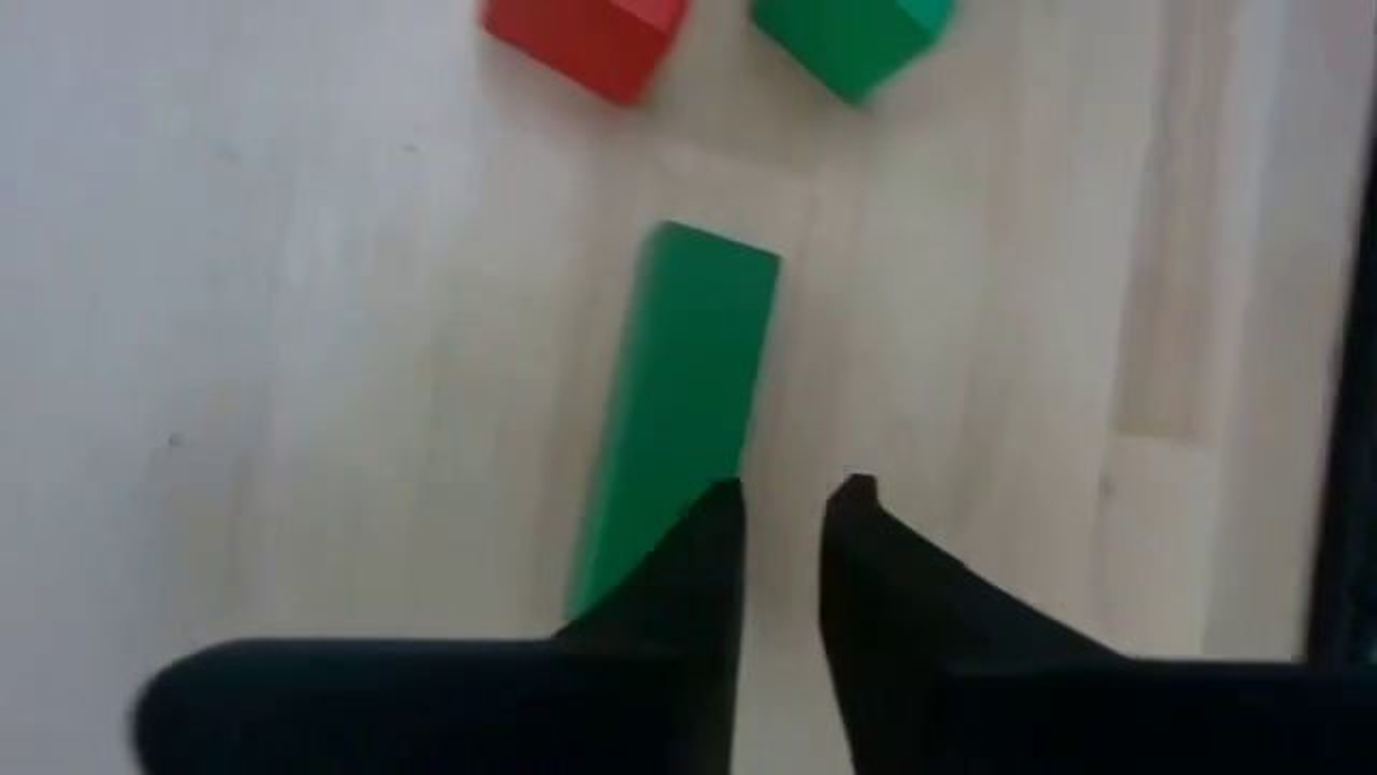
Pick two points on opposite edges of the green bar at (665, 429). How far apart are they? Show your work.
Actual size ≈ 2.3 cm
Edges: (609, 417), (744, 446)
Size in the image = √((744 - 609)² + (446 - 417)²) = 138 px
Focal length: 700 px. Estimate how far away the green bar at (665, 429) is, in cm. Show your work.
Depth = focal length · actual size / size in the image = 700 · 2.3 / 138 = 11.7 cm
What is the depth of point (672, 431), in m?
0.116
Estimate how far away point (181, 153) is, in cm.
10.9
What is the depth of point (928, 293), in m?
0.158
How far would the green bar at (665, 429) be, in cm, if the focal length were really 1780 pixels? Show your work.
Depth = focal length · actual size / size in the image = 1780 · 2.3 / 138 = 29.7 cm
